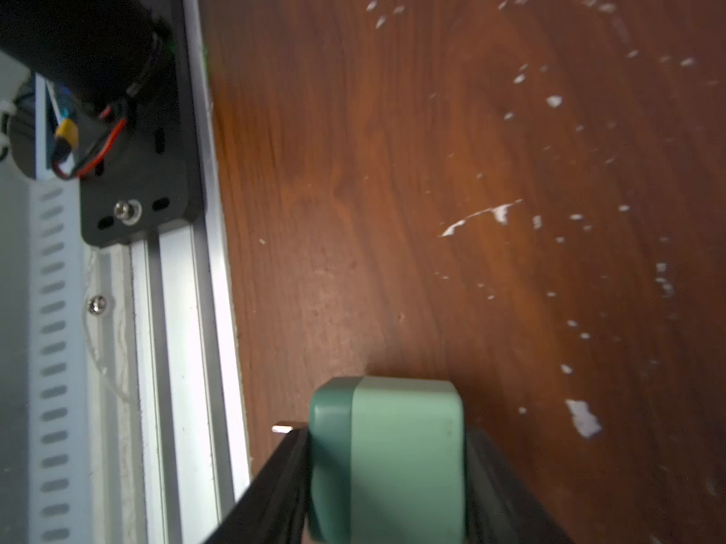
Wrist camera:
Operator: From where this photo was taken, how far away is the spot at (233, 110) in cm?
Robot: The camera sees the spot at (233, 110) at a depth of 17.3 cm.
Operator: Depth reading at the spot at (548, 75) in cm?
Robot: By my estimate, the spot at (548, 75) is 13.9 cm from the camera.
Operator: Find the distance between the spot at (106, 412) and the camera. Use cm.
Robot: By my estimate, the spot at (106, 412) is 16.2 cm from the camera.
Operator: I'm wondering how far the spot at (316, 379) is from the spot at (596, 39). Use cm.
Robot: The spot at (596, 39) and the spot at (316, 379) are 19.3 cm apart.
Operator: Work out how far the spot at (149, 442) is from the camera's viewpoint. Use cm.
Robot: From the lens, the spot at (149, 442) is about 15.6 cm away.
Operator: What distance is the spot at (500, 456) from the camera at in cm?
Robot: The distance between the lens and the spot at (500, 456) is 7.7 cm.
Operator: Using depth, how far is the spot at (548, 75) from the spot at (500, 456) in cm?
Robot: Measured in 3D, the distance from the spot at (548, 75) to the spot at (500, 456) is 15.1 cm.
